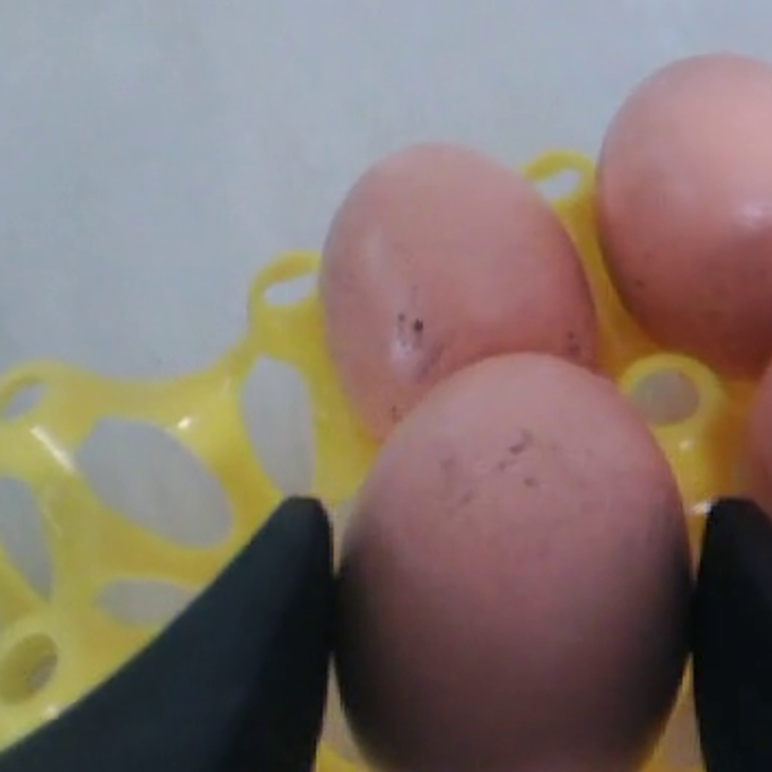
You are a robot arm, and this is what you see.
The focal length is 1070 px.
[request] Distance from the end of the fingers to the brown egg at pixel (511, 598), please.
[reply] 2.5 cm
